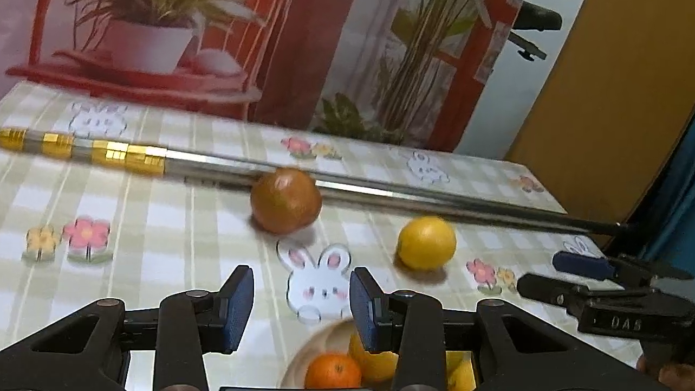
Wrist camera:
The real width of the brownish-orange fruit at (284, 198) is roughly six centimetres.
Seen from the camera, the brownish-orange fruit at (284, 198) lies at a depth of thirty-six centimetres.
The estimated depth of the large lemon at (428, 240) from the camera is thirty-eight centimetres.
